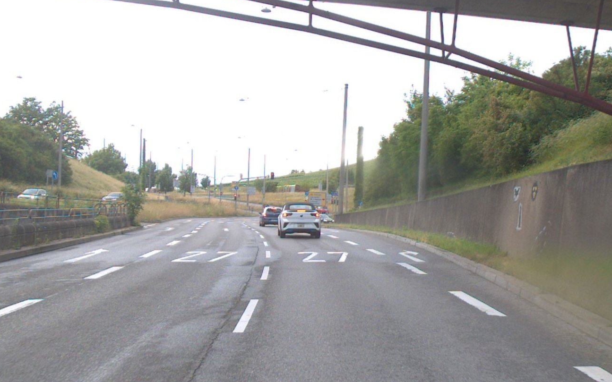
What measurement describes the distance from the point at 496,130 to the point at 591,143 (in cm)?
547

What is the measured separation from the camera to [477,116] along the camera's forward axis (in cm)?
3242

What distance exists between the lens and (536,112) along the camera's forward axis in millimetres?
28273

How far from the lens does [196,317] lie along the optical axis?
1002 cm

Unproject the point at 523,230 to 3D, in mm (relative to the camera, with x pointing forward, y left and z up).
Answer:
(18518, -5370, -935)

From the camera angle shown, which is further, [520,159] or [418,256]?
[520,159]

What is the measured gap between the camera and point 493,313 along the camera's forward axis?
33.9 feet

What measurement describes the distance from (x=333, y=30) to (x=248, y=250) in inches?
296

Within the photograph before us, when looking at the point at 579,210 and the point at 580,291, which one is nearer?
the point at 580,291

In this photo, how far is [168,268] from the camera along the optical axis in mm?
17246

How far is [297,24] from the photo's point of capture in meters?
19.7

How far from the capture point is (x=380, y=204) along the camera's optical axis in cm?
5085

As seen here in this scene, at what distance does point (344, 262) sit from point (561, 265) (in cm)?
603

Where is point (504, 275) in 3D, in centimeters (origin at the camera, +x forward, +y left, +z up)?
(1402, -369, -150)

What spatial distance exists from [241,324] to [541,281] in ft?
18.1

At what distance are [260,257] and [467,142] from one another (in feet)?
49.2

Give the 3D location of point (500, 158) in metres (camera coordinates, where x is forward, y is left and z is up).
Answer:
(27.38, -7.09, 1.11)

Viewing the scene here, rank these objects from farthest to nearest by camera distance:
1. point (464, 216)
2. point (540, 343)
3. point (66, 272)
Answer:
point (464, 216)
point (66, 272)
point (540, 343)

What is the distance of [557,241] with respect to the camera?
15.7m

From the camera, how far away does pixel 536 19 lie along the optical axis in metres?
20.2

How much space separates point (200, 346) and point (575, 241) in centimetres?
905

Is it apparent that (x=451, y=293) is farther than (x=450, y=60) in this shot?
No

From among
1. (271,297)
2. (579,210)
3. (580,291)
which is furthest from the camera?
(579,210)
